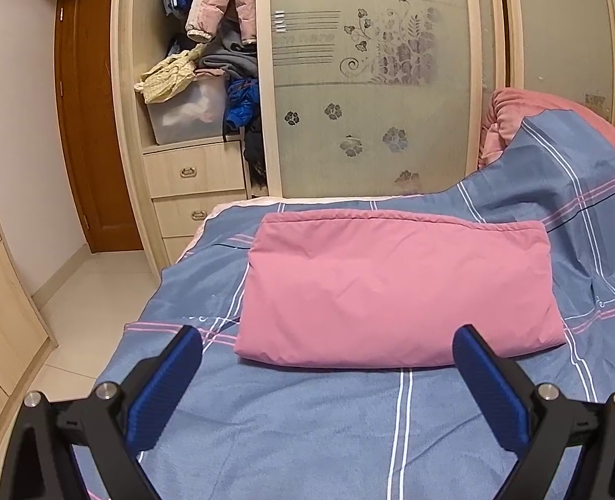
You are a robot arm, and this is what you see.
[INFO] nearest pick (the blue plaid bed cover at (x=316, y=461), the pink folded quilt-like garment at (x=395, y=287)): The blue plaid bed cover
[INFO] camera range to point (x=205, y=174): 1145 millimeters
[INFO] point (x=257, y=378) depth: 397 millimeters
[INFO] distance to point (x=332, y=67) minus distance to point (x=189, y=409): 556 millimeters
